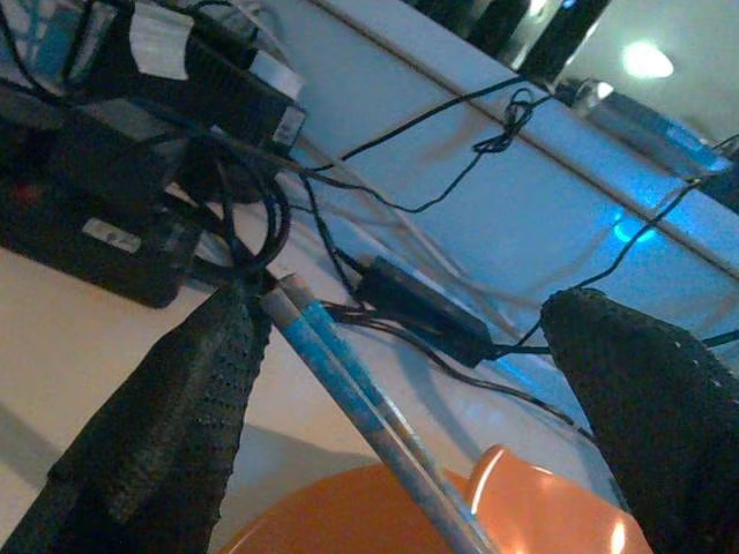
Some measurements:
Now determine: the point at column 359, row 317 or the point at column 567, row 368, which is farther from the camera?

the point at column 359, row 317

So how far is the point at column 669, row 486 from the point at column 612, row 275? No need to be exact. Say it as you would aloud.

forty centimetres

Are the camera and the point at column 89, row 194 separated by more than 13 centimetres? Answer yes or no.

yes

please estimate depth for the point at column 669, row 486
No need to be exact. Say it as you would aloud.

six centimetres

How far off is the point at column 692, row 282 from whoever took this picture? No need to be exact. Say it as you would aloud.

forty-one centimetres

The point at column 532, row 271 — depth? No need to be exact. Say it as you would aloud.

forty-five centimetres

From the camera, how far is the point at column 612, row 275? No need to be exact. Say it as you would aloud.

forty-three centimetres

